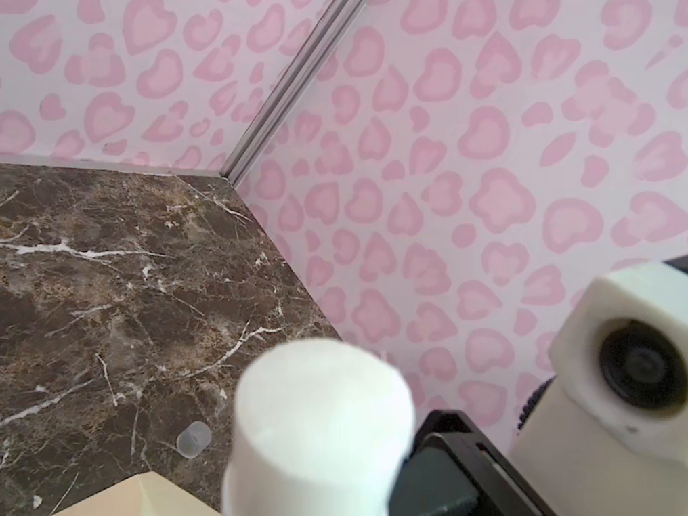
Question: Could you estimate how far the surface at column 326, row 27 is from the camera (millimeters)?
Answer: 767 millimeters.

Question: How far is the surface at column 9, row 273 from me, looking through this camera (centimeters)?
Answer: 40.7 centimeters.

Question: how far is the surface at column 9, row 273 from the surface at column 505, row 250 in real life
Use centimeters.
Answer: 63.9 centimeters.

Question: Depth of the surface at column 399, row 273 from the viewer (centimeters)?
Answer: 78.2 centimeters.

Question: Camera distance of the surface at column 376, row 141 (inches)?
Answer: 30.6 inches.

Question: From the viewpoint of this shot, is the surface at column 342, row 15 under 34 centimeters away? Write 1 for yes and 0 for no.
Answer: 0

